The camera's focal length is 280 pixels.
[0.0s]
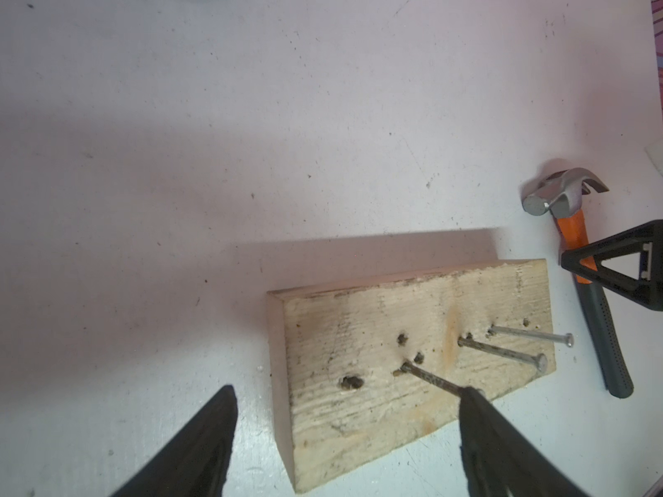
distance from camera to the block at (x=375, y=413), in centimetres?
~13.7 cm.
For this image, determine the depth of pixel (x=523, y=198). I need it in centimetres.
~25.5 cm.
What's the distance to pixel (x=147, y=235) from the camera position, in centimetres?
~13.6 cm.
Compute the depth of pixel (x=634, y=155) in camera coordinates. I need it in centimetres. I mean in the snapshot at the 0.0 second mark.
~36.3 cm.
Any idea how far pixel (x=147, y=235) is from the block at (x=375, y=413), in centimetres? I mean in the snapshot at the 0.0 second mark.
~13.6 cm.
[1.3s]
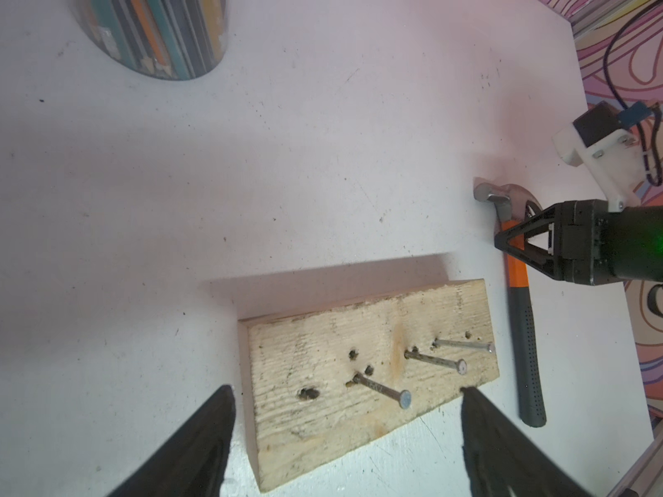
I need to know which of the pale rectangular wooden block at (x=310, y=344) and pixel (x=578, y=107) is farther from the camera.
Pixel (x=578, y=107).
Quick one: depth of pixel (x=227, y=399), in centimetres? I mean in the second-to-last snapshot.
~9.0 cm.
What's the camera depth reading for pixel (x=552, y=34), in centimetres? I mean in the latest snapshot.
~46.3 cm.
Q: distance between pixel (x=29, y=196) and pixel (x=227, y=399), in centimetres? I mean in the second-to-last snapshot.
~11.6 cm.
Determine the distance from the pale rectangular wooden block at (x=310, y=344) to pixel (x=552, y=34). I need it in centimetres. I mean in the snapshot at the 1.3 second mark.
~64.1 cm.
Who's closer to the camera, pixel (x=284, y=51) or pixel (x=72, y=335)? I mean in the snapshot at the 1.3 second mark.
Pixel (x=72, y=335).
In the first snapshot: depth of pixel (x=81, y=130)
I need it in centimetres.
~12.8 cm.
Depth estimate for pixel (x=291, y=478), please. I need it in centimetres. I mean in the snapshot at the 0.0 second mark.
~12.6 cm.
